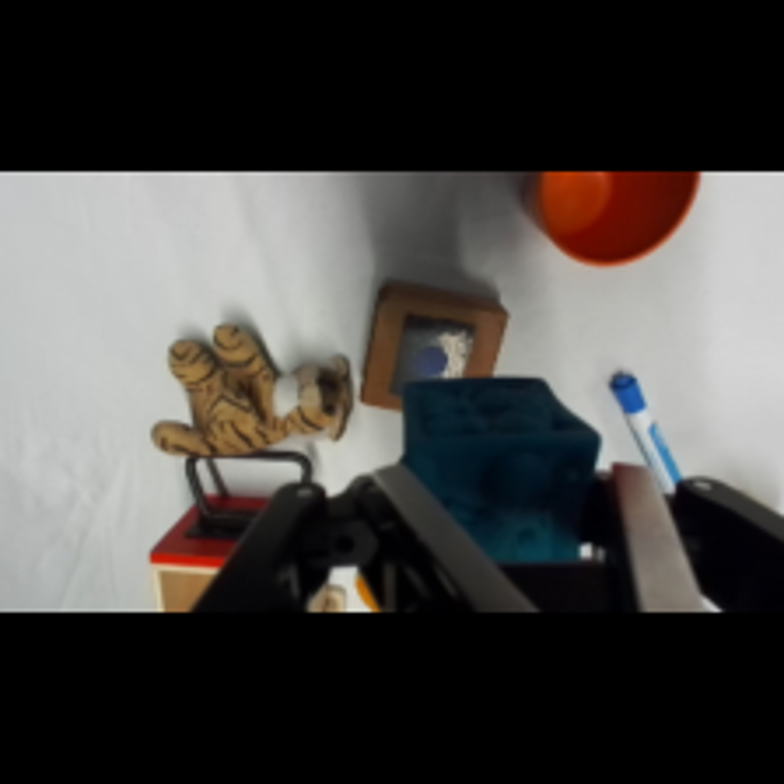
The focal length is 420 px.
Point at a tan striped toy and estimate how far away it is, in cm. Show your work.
Pixel: (323, 397)
Opposite edges: (253, 341), (253, 449)
Apparent span = 449 - 341 = 108 px
Actual span ≈ 8.0 cm
Distance from the camera = focal length · actual span / apparent span = 420 · 8.0 / 108 = 31.1 cm
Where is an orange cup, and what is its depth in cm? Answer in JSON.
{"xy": [596, 218], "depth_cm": 28.1}
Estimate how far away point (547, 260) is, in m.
0.303
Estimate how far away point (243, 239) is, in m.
0.309
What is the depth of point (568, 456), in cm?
11.8
